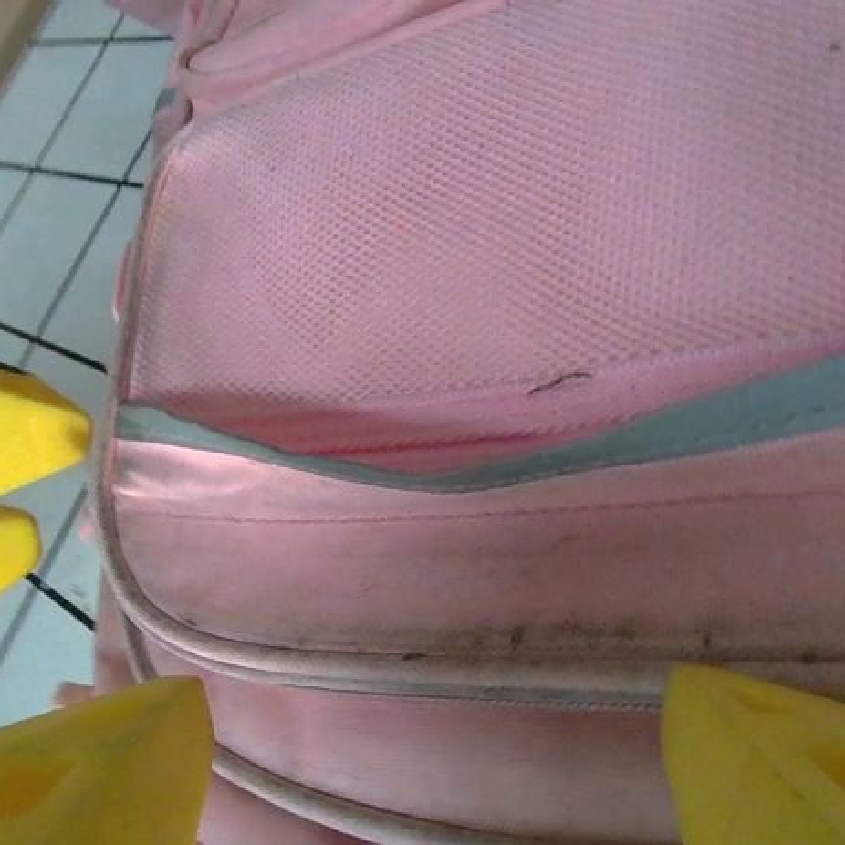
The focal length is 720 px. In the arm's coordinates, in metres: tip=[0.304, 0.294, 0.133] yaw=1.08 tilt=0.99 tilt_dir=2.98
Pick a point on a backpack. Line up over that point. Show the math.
Backpack: at (555, 369)
Going straight down, the gripper lands at: (515, 726)
Error right in the image: about 0.015 m
Error up in the image: about 0.058 m
Image right, in the arm's axes = (cos(yaw), sin(yaw)) = (cos(1.08), sin(1.08)) = (0.471, 0.882)
Image up, in the arm's axes = (-sin(yaw), cos(yaw)) = (-0.882, 0.471)
Move = error right * image right + error up * image up = 0.015 * (0.471, 0.882) + 0.058 * (-0.882, 0.471) = (-0.044, 0.041) m
New position = tip + move = (0.304, 0.294) + (-0.044, 0.041) = (0.260, 0.335) m
Distance to move = sqrt((-0.044)^2 + 0.041^2) = 0.060 m
Already lined up (within 0.02 m)? 0.060 >= 0.02, so no
